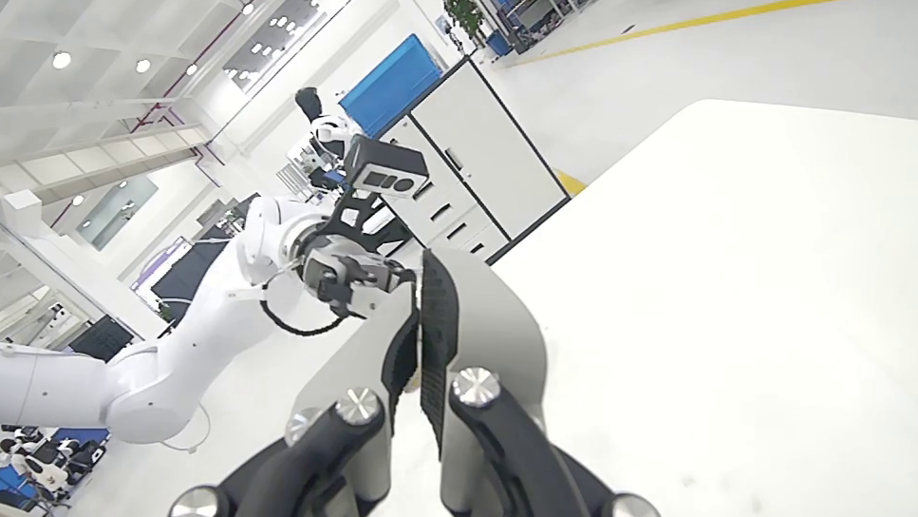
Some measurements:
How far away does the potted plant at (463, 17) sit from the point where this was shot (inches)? Roughly 241.6 in.
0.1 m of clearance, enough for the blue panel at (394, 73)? no
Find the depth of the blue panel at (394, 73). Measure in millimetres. Depth: 2381 mm.
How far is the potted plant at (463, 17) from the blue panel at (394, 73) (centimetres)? ~460.2 cm
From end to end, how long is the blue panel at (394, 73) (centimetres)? It measures roughly 52.4 cm.
